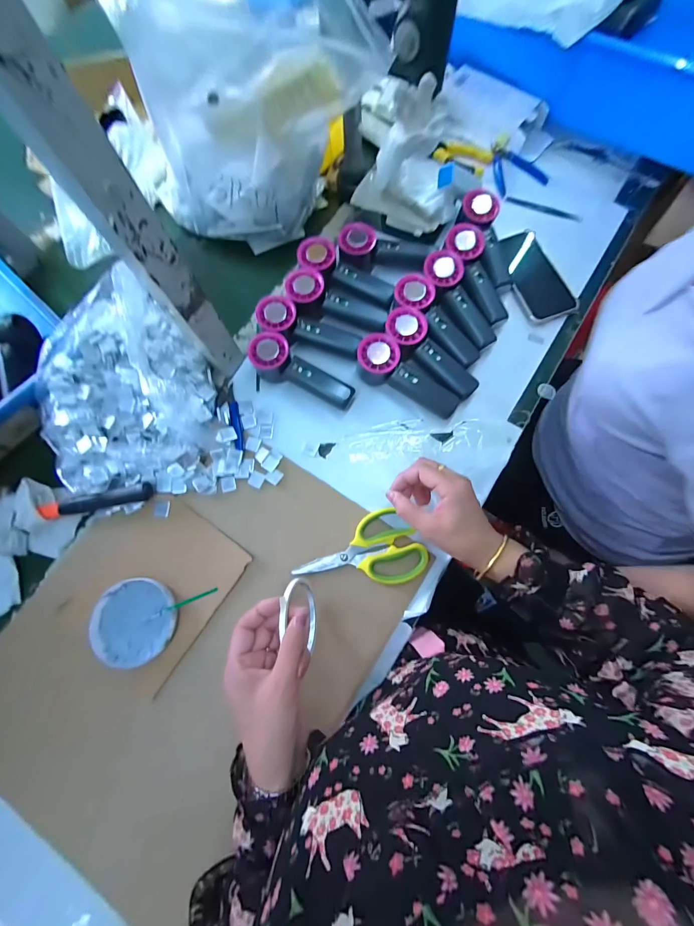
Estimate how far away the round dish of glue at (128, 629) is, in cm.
42.1
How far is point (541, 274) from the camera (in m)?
0.529
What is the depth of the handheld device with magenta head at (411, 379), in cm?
47.5
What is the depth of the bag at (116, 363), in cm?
46.2
